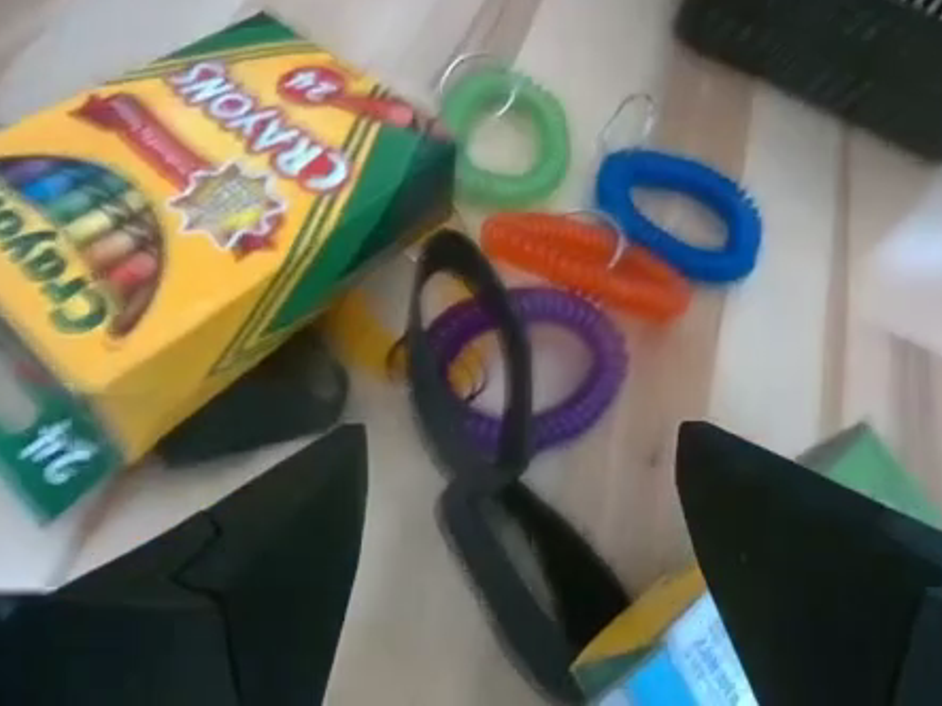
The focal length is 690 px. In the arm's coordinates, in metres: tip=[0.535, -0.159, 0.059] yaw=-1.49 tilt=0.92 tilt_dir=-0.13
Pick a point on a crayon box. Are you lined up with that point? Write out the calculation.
Crayon box: at (158, 220)
Going straight down, the gripper lands at: (450, 534)
Error right in the image ≈ -0.068 m
Error up in the image ≈ 0.050 m
Image right, in the arm's axes = (cos(yaw), sin(yaw)) = (cos(-1.49), sin(-1.49)) = (0.081, -0.997)
Image up, in the arm's axes = (-sin(yaw), cos(yaw)) = (0.997, 0.081)
Move = error right · image right + error up · image up = -0.068 · (0.081, -0.997) + 0.050 · (0.997, 0.081) = (0.044, 0.072) m
Goal = tip + move = (0.535, -0.159) + (0.044, 0.072) = (0.579, -0.087) m
Distance to move = √(0.044² + 0.072²) = 0.084 m
Lined up (within 0.02 m)? 0.084 ≥ 0.02, so no
